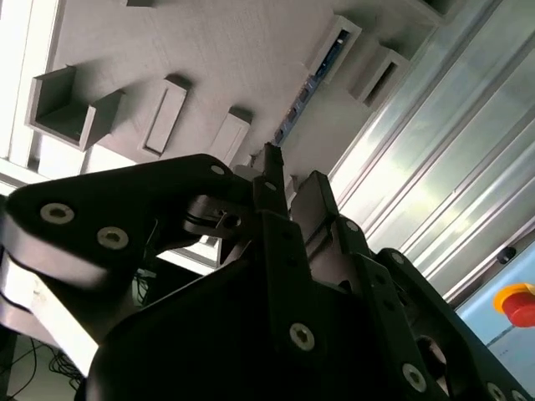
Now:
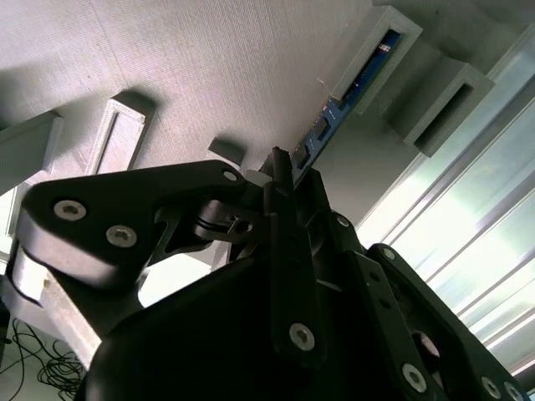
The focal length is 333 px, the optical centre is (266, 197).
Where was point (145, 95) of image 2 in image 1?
[185, 77]
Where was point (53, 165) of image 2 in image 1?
[117, 130]
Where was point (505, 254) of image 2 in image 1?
[442, 189]
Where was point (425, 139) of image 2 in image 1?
[372, 99]
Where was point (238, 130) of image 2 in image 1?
[248, 100]
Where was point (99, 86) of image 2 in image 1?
[153, 71]
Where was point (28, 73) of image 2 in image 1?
[104, 64]
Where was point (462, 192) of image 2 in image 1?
[406, 142]
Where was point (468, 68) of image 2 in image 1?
[393, 53]
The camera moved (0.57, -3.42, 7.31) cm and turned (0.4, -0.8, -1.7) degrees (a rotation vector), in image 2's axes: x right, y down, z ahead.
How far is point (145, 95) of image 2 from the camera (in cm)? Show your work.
In image 1: (185, 77)
Lens distortion: small
With the camera's turn undone = (185, 77) rotated by (-0.4, 0.8, 1.7) degrees = (194, 78)
Disparity in x = 194 - 145 = 49 px
Pixels from centre = 194 - 266 = -72 px
Depth = (focal length * move right - pixels from centre * move ahead) / disparity = (333 * 0.57 - (-72) * 7.31) / 49 = (189.81 - (-526.32)) / 49 = 716.13 / 49 = 14.6 cm
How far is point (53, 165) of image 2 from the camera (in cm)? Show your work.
In image 1: (117, 130)
Lens distortion: small
With the camera's turn undone = (117, 130) rotated by (-0.4, 0.8, 1.7) degrees = (125, 129)
Disparity in x = 125 - 53 = 72 px
Pixels from centre = 125 - 266 = -141 px
Depth = (focal length * move right - pixels from centre * move ahead) / disparity = (333 * 0.57 - (-141) * 7.31) / 72 = (189.81 - (-1030.71)) / 72 = 1220.52 / 72 = 17.0 cm
